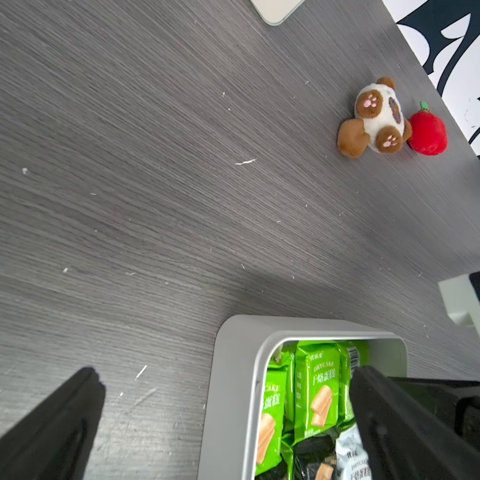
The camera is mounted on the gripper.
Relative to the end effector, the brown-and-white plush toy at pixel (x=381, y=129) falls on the right.
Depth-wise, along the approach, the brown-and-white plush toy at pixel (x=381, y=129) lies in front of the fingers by 26.2 cm.
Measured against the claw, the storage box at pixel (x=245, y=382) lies right.
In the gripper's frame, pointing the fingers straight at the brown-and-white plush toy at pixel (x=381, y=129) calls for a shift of 18.7 cm to the right and 4.9 cm up.
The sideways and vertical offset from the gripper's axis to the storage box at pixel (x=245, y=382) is 1.8 cm to the right and 7.2 cm down.
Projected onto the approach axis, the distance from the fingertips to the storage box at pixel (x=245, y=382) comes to 5.2 cm.
